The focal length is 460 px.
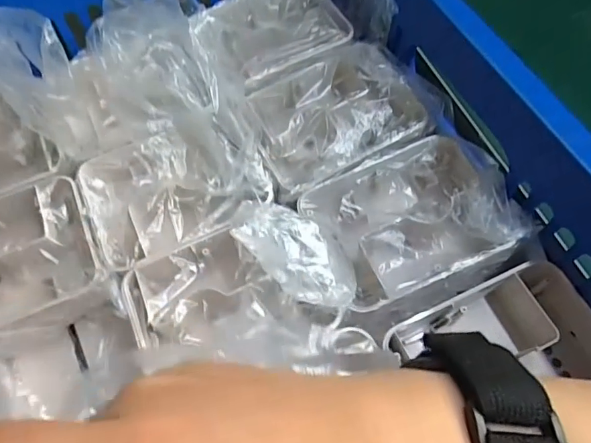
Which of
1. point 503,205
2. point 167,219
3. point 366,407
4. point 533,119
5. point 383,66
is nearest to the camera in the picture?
point 366,407

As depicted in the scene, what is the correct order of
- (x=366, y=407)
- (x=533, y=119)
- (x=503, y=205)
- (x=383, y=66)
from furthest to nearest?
(x=383, y=66)
(x=503, y=205)
(x=533, y=119)
(x=366, y=407)

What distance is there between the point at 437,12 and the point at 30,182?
0.32m

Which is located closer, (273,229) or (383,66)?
(273,229)

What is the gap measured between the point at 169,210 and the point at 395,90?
7.74 inches

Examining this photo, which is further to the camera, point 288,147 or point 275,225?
point 288,147

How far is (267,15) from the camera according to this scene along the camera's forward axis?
1.393 feet

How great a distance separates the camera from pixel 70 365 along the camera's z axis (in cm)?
33.0

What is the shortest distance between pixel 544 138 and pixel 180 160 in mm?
248

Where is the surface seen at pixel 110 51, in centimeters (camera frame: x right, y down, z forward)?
(-12.2, -11.2, 30.4)

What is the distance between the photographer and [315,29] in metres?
0.38

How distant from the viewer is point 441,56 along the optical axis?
326 millimetres

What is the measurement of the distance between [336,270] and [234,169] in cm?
10.7

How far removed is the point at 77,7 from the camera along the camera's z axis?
0.37m

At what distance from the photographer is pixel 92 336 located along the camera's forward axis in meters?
0.34

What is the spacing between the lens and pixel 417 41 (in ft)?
1.14

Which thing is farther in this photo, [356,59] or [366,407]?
[356,59]

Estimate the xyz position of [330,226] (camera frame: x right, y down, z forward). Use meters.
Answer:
(0.027, 0.004, 0.354)

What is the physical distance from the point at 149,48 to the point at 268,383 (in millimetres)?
260

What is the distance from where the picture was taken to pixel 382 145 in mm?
337

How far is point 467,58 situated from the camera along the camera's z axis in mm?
302

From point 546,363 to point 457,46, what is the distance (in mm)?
216

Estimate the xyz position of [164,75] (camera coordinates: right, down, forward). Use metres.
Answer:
(-0.092, -0.103, 0.323)
